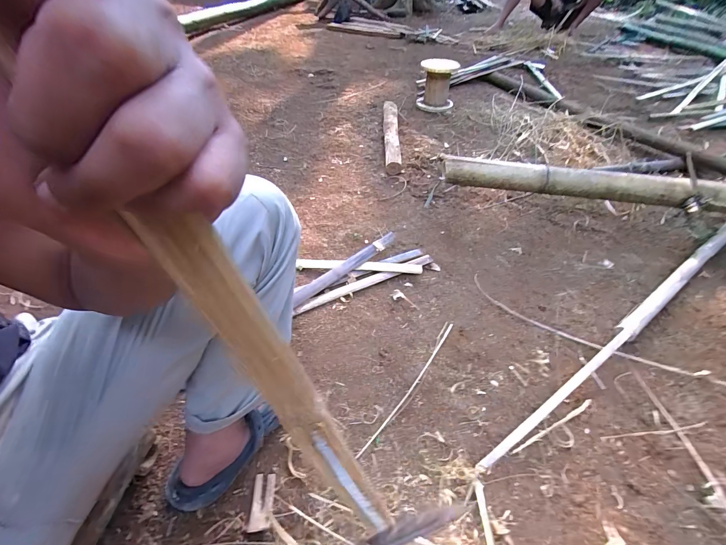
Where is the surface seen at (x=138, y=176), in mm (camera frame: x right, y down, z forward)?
(-59, -26, 86)

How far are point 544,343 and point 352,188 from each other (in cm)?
80.8

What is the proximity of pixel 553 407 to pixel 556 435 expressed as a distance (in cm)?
4.8

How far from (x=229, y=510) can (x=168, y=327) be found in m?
0.344

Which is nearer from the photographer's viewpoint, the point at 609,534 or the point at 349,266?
the point at 609,534

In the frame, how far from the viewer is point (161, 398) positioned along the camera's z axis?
0.386 metres

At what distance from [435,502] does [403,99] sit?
190.1 centimetres

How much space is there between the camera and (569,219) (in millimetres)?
1095

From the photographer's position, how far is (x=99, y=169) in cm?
8.5

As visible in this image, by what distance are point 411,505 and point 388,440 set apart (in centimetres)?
10.4

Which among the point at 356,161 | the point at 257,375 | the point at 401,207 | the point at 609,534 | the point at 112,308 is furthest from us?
the point at 356,161

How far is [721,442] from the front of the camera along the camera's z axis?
0.576 metres

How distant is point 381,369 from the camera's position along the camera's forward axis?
674mm

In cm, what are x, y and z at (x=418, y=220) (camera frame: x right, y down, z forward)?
(18.8, -17.5, 107.8)

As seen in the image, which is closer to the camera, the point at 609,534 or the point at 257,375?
the point at 257,375

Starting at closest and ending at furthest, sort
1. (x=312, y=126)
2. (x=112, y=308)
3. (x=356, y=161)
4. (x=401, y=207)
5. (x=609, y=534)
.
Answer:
1. (x=112, y=308)
2. (x=609, y=534)
3. (x=401, y=207)
4. (x=356, y=161)
5. (x=312, y=126)

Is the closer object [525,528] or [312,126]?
[525,528]

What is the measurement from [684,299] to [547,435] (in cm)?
59.3

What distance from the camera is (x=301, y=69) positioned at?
2160 mm

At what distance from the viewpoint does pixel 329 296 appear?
0.813 metres

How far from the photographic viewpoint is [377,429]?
0.595 metres

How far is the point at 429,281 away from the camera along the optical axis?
880mm

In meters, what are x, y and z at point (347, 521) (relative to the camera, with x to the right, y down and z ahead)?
(-0.023, 0.379, 0.489)
